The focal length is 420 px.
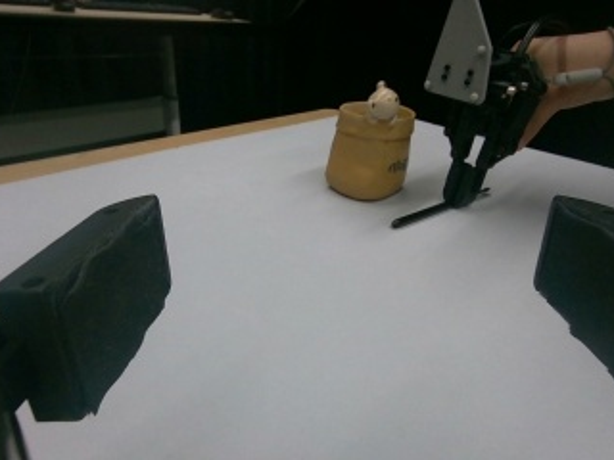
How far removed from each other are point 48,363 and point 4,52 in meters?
2.020

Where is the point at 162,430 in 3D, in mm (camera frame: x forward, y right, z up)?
(177, -61, -84)

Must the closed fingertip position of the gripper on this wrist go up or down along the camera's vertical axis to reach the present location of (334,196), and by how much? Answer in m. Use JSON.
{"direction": "up", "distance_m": 0.028}

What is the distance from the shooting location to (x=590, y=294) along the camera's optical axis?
0.081 metres

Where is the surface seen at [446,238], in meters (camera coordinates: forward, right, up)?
(0.344, 0.117, -0.007)

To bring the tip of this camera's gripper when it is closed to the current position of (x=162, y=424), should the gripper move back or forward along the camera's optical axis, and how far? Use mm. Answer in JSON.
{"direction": "forward", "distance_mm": 72}

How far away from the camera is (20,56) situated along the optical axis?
164.7cm

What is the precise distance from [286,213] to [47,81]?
1.837m

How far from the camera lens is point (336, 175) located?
1.304ft

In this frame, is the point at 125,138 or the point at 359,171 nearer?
the point at 359,171

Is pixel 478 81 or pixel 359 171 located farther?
pixel 359 171

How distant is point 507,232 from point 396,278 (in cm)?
14.1

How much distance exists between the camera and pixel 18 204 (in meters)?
0.348

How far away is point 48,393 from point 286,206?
0.315m

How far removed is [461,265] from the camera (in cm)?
30.7

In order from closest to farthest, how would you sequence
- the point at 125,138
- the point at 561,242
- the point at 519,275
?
the point at 561,242 → the point at 519,275 → the point at 125,138

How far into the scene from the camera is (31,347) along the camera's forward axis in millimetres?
65

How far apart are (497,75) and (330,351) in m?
0.253

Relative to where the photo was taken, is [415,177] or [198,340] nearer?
[198,340]

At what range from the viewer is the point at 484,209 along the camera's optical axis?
403 mm

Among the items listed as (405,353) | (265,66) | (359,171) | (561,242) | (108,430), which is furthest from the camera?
(265,66)

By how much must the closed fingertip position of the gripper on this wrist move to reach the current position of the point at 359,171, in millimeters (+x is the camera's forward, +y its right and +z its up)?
(276, 40, 49)

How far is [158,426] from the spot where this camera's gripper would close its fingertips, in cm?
13.4

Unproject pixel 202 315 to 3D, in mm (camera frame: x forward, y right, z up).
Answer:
(242, -60, -49)

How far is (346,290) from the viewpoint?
27.1cm

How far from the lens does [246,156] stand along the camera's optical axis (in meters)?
0.487

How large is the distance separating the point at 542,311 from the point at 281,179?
26.7 centimetres
